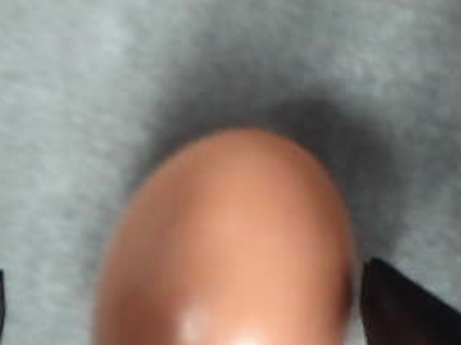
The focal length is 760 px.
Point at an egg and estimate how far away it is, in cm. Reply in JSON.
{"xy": [227, 274], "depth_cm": 11.8}
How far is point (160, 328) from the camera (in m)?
0.118
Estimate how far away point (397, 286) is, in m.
0.110
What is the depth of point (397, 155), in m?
0.148
